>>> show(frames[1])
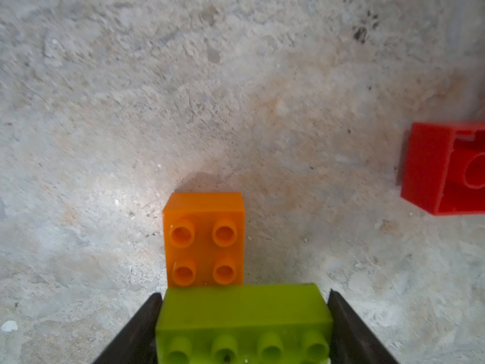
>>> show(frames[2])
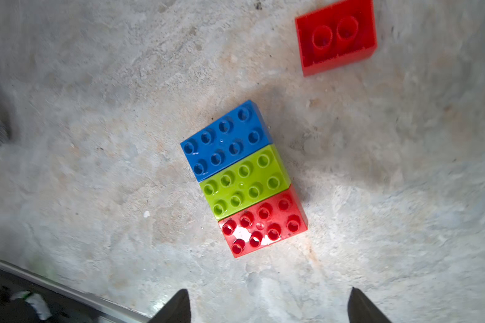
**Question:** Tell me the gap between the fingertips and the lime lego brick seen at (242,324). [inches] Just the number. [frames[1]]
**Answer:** 0.8

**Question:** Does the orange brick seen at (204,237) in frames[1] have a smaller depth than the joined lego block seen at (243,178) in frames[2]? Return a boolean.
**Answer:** True

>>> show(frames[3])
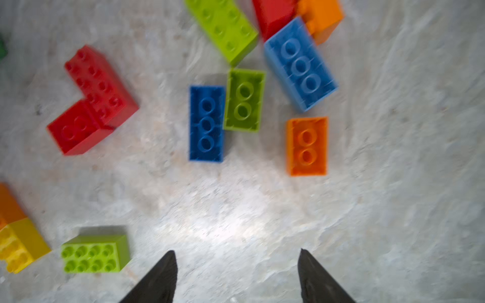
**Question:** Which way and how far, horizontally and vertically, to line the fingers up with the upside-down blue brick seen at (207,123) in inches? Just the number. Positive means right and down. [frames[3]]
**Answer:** -1.1, -1.8

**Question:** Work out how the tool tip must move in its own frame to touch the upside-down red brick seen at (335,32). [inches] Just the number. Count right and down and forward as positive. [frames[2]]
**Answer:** 1.8, -4.3, 4.2

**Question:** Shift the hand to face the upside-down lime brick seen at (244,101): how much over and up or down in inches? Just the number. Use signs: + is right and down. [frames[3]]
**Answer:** 0.3, -2.5

